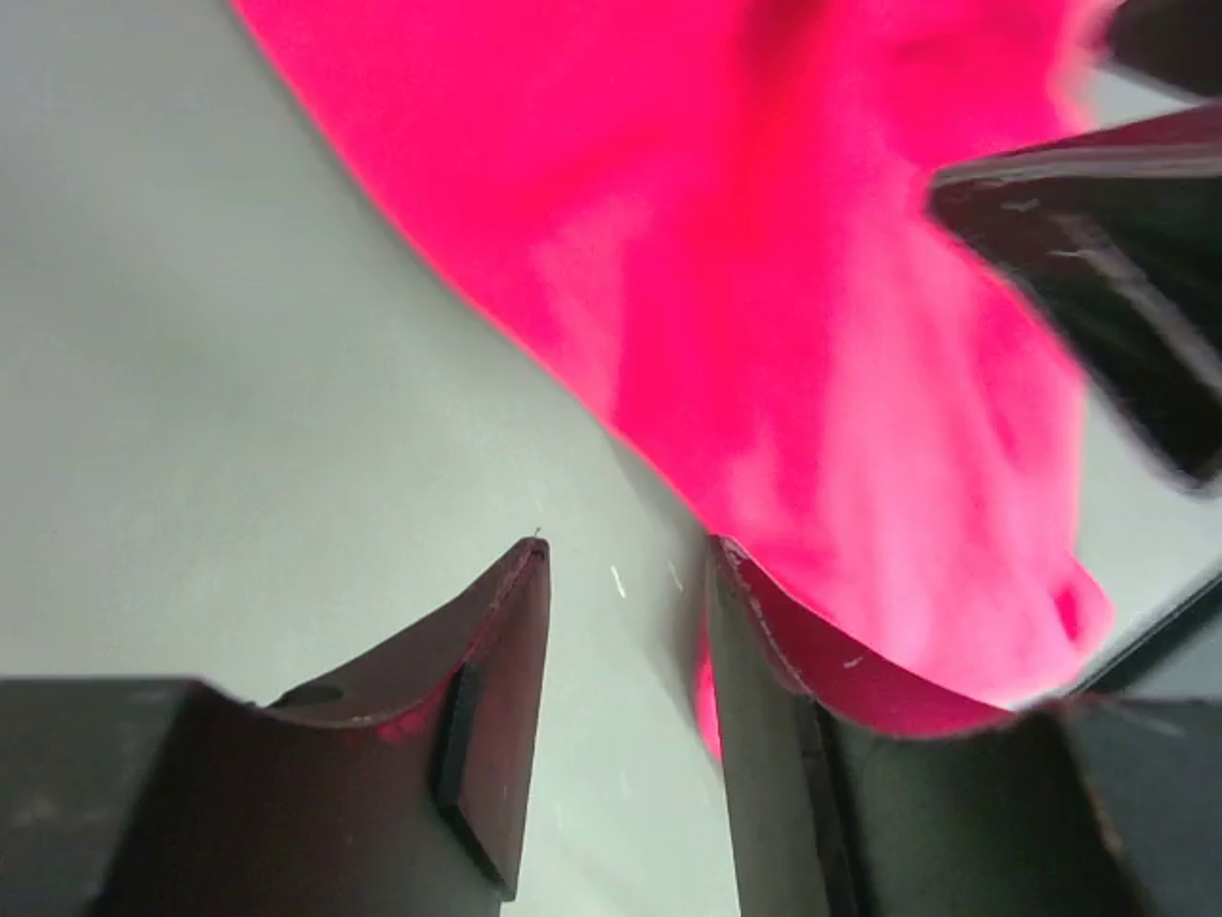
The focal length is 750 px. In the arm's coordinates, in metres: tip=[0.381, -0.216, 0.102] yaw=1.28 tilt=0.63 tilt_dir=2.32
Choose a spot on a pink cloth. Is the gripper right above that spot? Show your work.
Pink cloth: at (673, 190)
Going straight down, the gripper lands at: (523, 429)
Offset right in the picture ~ 0.044 m
Offset up in the picture ~ 0.070 m
Picture right, in the arm's axes = (cos(yaw), sin(yaw)) = (cos(1.28), sin(1.28)) = (0.287, 0.958)
Picture up, in the arm's axes = (-sin(yaw), cos(yaw)) = (-0.958, 0.287)
Move = offset right * picture right + offset up * picture up = 0.044 * (0.287, 0.958) + 0.070 * (-0.958, 0.287) = (-0.054, 0.062) m
Goal = tip + move = (0.381, -0.216) + (-0.054, 0.062) = (0.327, -0.154) m
Length of the move = sqrt((-0.054)**2 + 0.062**2) = 0.082 m
Lined up (within 0.02 m)? 0.082 >= 0.02, so no
